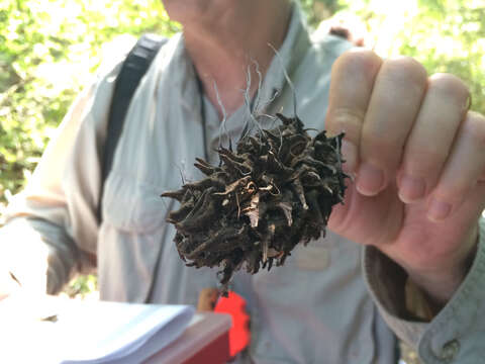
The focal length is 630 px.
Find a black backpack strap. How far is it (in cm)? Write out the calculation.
Position in the image: (123, 99)
Edge pixels: (99, 222), (146, 34)
Size in the image = sqrt((146 - 99)^2 + (222 - 34)^2) = 194 px
Physical size ≈ 21.0 cm
Distance from the camera = focal length * physical size / size in the image = 630 * 21.0 / 194 = 68.2 cm
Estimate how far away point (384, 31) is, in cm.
69.2
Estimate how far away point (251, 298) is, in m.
0.67
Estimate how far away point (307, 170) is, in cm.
39.1
